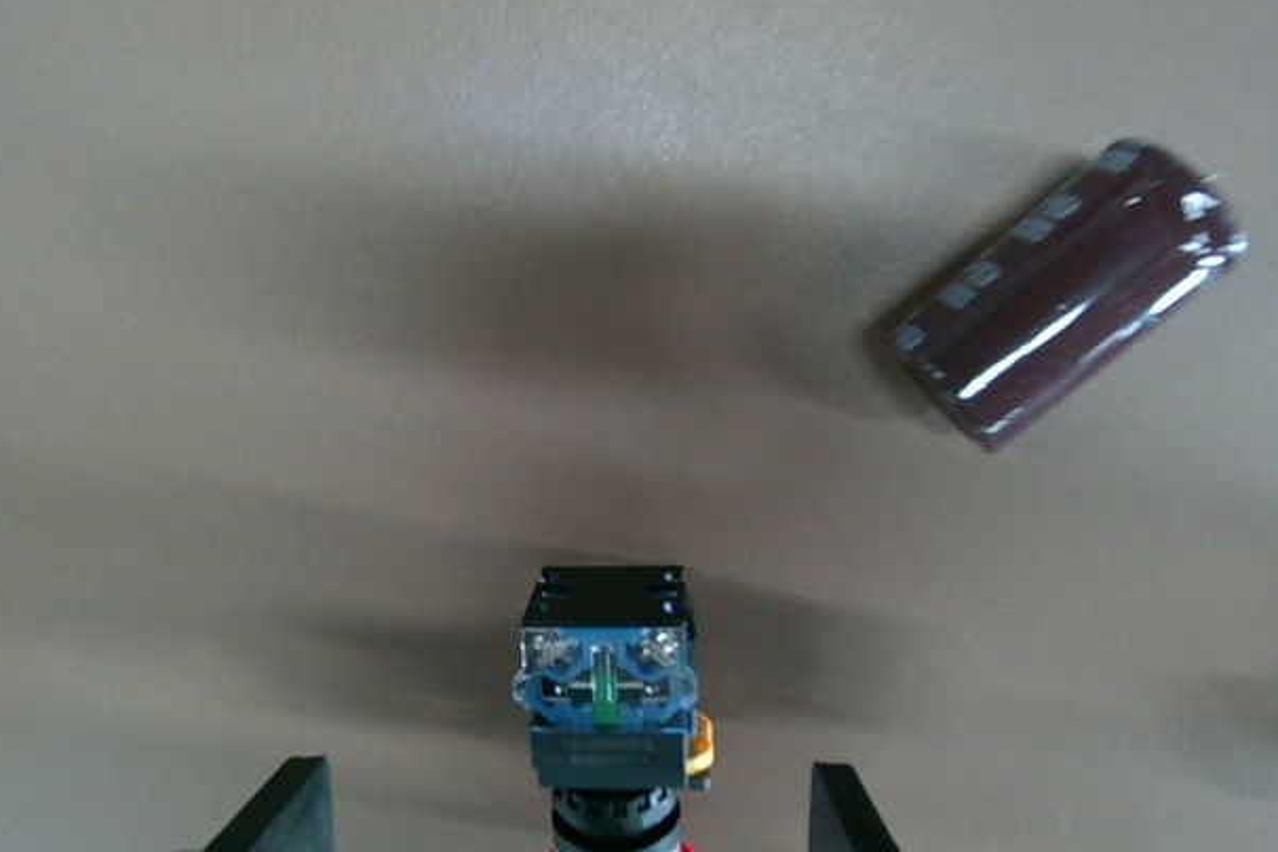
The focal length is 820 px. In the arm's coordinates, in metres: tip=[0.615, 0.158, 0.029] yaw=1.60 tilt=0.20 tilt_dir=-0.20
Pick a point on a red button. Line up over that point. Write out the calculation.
Red button: pixel (608, 789)
Spot straight below the gripper: (580, 765)
Offset right in the picture ≈ 0.006 m
Offset up in the picture ≈ -0.009 m
Picture right, in the arm's axes = (cos(yaw), sin(yaw)) = (cos(1.60), sin(1.60)) = (-0.029, 1.000)
Picture up, in the arm's axes = (-sin(yaw), cos(yaw)) = (-1.000, -0.029)
Move = offset right × picture right + offset up × picture up = 0.006 × (-0.029, 1.000) + (-0.009) × (-1.000, -0.029) = (0.009, 0.006) m
Goal = tip + move = (0.615, 0.158) + (0.009, 0.006) = (0.624, 0.164) m
Length of the move = √(0.009² + 0.006²) = 0.011 m
Lined up to begin with (within 0.02 m)? 0.011 < 0.02, so yes
